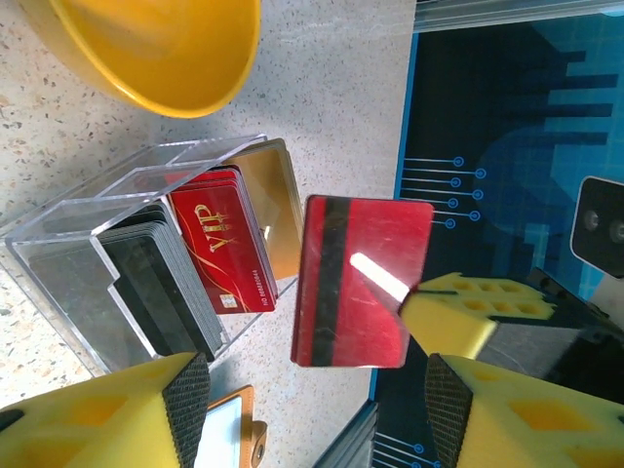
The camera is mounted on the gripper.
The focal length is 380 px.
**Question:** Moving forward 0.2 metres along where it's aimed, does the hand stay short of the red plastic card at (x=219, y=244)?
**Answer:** Nope

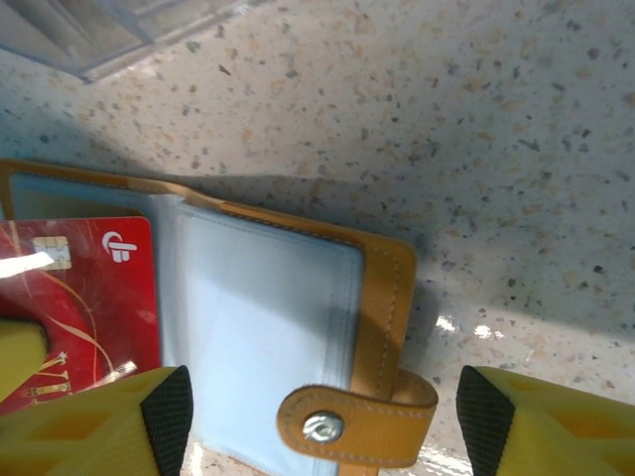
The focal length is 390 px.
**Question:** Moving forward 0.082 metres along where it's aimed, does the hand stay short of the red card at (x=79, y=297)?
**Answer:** Nope

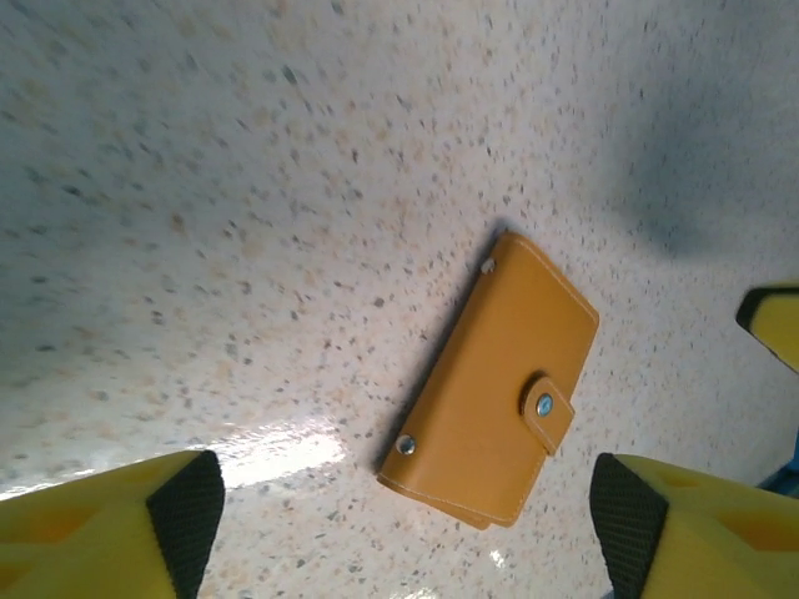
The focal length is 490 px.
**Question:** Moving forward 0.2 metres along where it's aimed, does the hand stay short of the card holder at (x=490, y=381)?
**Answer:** Nope

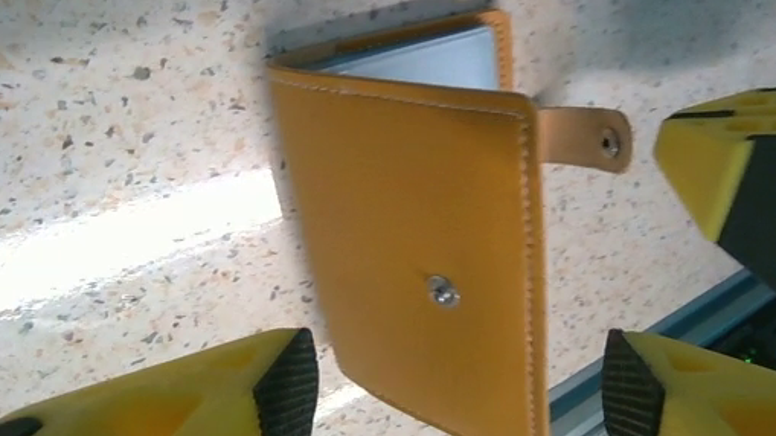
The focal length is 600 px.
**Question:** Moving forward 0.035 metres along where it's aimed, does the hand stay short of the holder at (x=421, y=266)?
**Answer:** Yep

